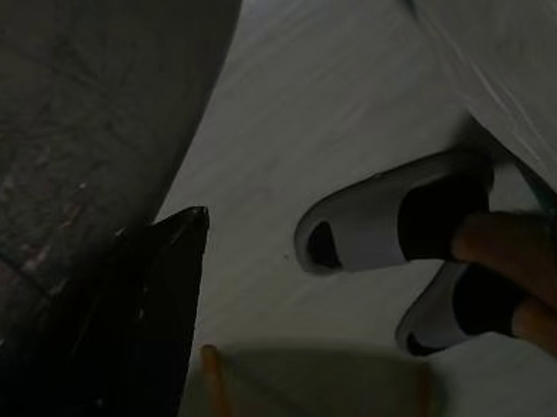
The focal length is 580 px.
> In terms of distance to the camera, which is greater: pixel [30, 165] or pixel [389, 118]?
pixel [389, 118]
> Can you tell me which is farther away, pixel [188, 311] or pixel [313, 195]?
pixel [313, 195]
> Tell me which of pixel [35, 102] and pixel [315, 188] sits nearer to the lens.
pixel [35, 102]
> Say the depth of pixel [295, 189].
66 centimetres
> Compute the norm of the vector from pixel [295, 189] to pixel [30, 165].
57 centimetres
